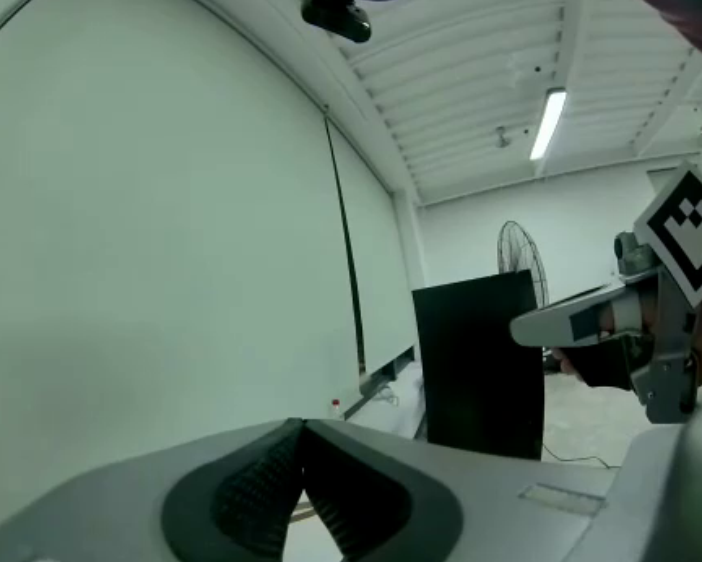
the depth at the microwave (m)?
Not in this picture
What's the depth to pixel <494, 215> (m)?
Around 3.536 m
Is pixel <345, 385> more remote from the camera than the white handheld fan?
No white handheld fan in this image
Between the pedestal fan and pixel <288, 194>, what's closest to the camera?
Pixel <288, 194>
